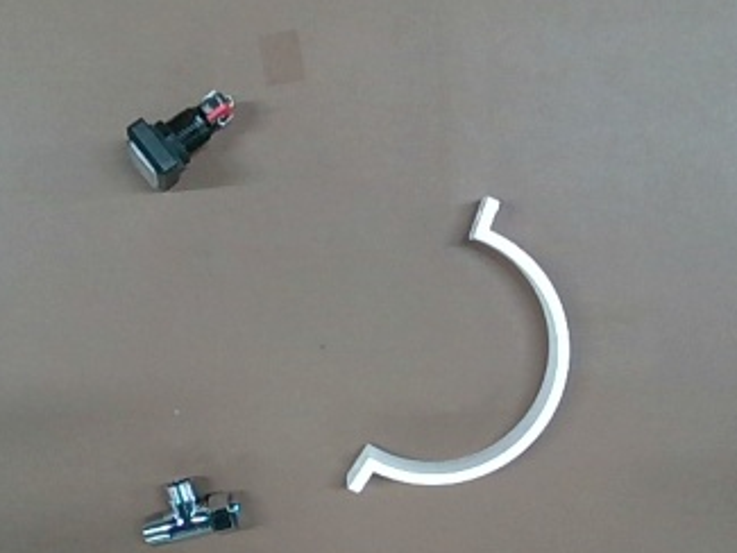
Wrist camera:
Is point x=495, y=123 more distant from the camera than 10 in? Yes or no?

yes

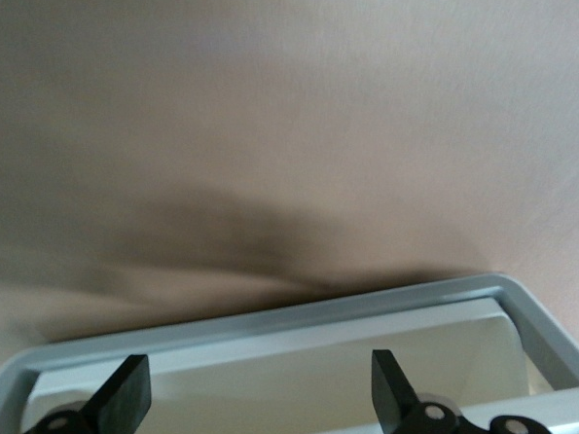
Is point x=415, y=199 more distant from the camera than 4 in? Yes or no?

yes

